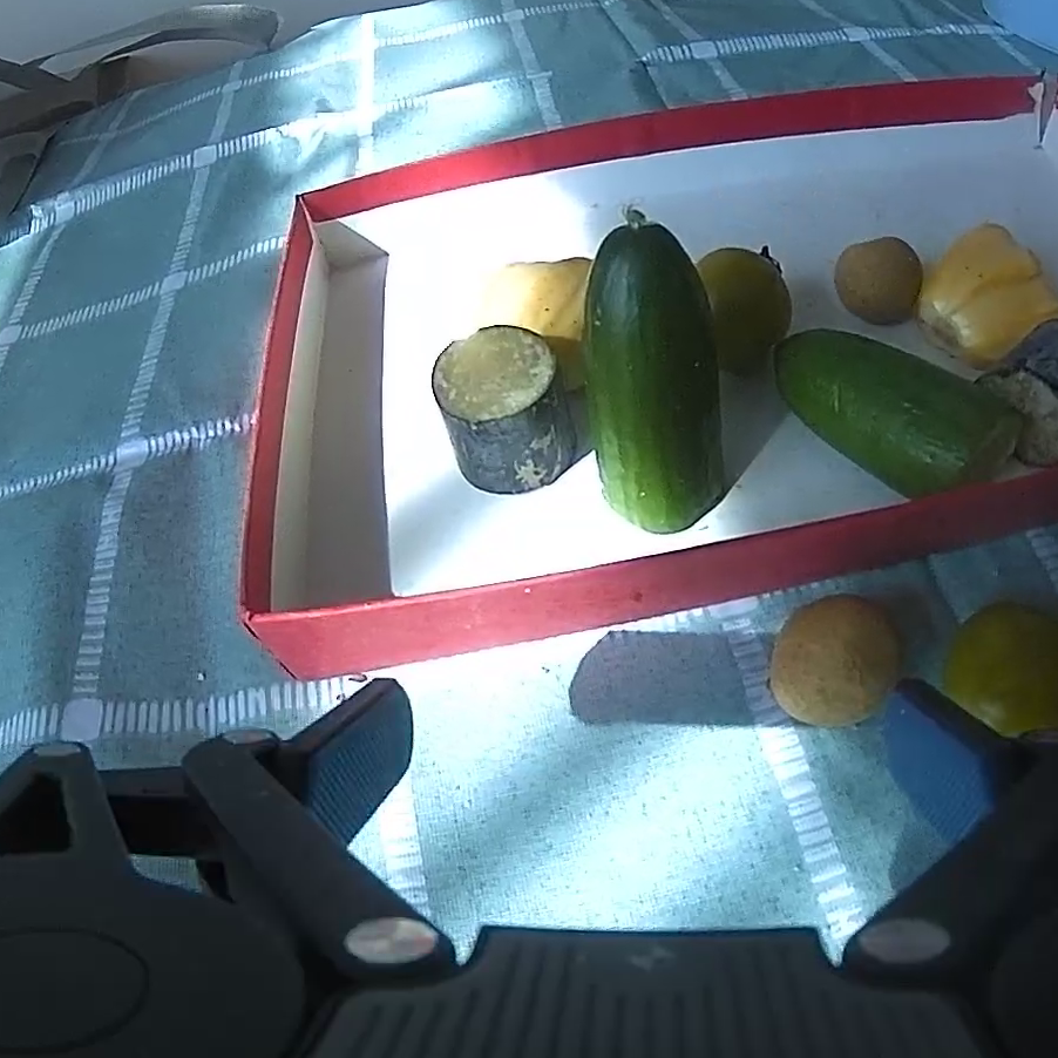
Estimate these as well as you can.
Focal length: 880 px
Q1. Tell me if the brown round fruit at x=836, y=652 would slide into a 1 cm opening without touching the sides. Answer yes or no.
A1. No

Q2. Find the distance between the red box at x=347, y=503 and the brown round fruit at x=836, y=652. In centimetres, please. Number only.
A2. 14.4

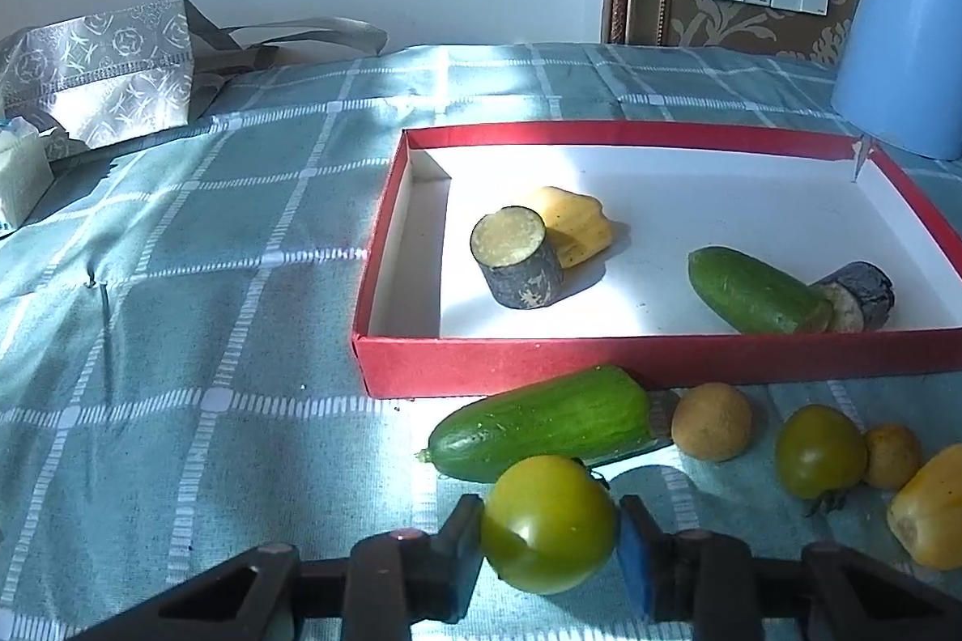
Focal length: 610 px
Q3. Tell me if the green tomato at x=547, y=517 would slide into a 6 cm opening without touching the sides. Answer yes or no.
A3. Yes

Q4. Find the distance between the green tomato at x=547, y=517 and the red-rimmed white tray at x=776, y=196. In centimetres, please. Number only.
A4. 30.1

